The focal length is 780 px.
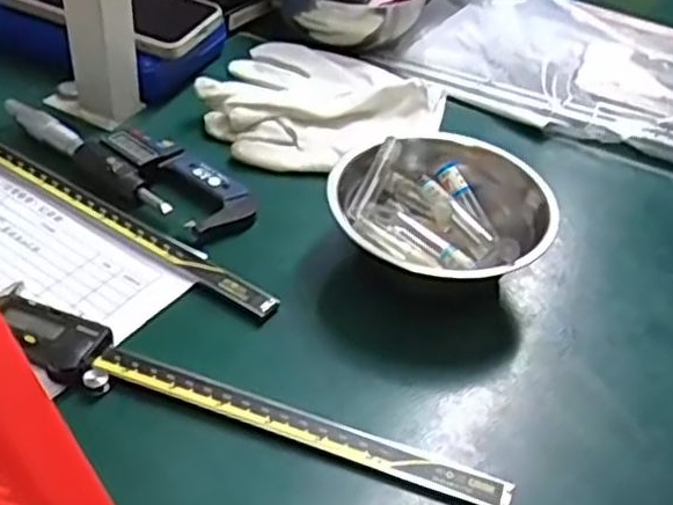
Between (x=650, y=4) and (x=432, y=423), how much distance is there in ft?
2.693

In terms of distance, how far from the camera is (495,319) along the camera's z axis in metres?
0.439

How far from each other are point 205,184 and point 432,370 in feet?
0.615

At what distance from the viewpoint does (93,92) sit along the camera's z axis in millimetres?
540

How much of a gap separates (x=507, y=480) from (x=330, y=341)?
0.396ft

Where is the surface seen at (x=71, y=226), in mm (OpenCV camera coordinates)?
(-155, -15, 467)

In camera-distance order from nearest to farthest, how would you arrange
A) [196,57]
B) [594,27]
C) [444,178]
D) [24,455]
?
[24,455] → [444,178] → [196,57] → [594,27]

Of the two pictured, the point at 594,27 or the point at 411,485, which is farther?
the point at 594,27

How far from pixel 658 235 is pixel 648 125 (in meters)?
0.132

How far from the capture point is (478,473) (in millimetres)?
357

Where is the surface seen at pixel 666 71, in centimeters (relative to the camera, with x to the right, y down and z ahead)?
(28.2, -15.5, 66.1)

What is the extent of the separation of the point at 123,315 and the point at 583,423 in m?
0.245

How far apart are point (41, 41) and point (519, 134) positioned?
363mm

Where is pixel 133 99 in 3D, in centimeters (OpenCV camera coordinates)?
(-14.2, -10.7, 56.0)

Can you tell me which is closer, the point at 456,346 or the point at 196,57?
the point at 456,346

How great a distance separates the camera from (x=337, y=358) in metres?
0.418

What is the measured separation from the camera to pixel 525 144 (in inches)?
23.32

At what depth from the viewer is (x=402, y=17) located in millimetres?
656

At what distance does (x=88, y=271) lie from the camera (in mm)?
443

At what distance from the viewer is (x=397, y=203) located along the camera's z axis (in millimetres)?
469

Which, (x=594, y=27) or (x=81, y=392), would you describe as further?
(x=594, y=27)

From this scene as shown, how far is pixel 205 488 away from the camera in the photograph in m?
0.356

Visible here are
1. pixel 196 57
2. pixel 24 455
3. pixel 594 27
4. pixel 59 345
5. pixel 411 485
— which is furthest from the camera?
pixel 594 27
